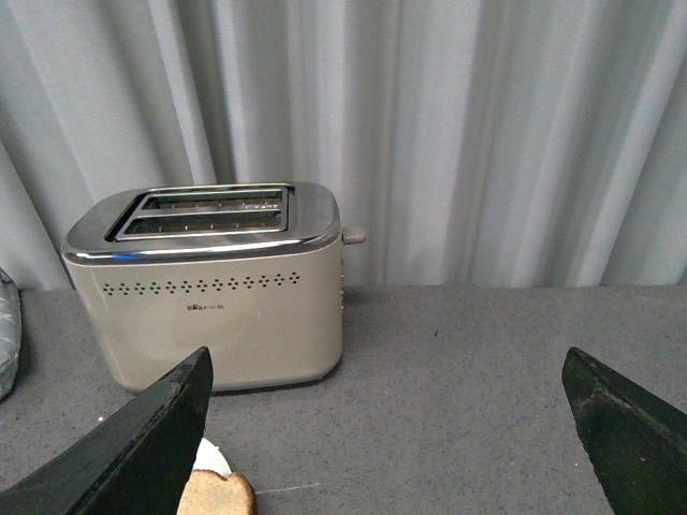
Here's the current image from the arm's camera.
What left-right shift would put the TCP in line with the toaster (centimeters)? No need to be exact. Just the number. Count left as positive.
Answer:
11
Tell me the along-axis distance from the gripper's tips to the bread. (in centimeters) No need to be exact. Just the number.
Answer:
12
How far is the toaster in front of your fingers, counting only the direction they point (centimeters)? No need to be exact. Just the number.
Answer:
24
